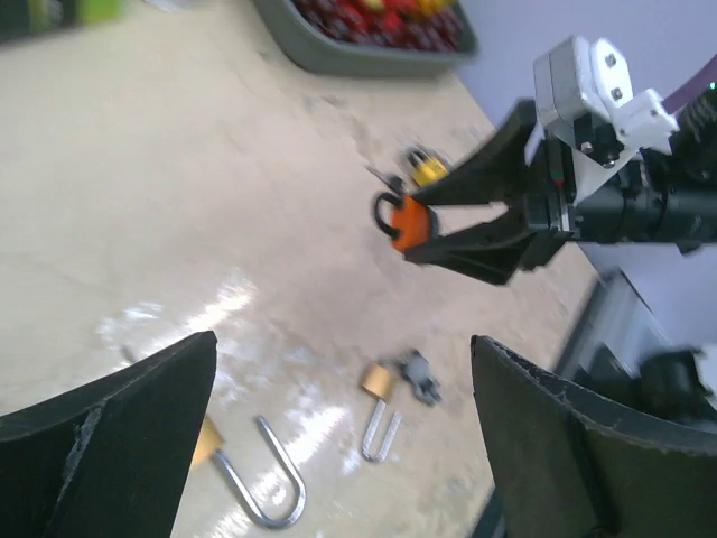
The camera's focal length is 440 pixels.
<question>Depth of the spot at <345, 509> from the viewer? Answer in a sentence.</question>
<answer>From the viewpoint of this photo, the spot at <345, 509> is 35.8 cm away.</answer>
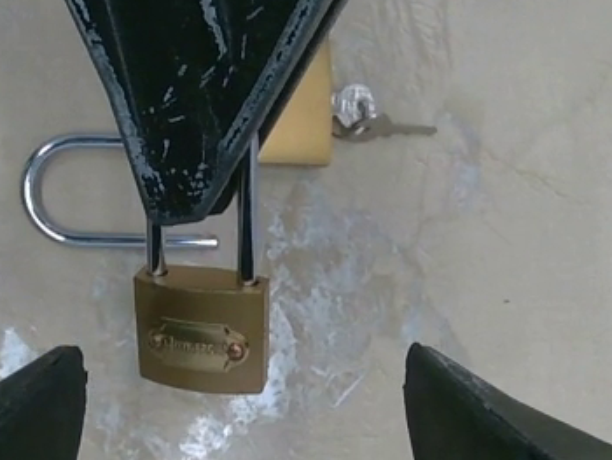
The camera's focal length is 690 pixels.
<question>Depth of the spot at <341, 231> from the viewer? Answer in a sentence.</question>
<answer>From the viewpoint of this photo, the spot at <341, 231> is 30.6 cm away.</answer>
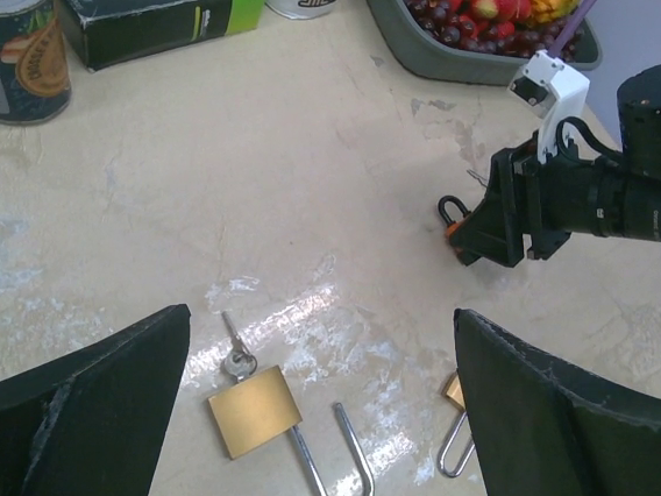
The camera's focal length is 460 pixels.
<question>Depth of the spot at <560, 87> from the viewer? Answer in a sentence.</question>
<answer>From the viewpoint of this photo, the spot at <560, 87> is 31.9 cm away.</answer>
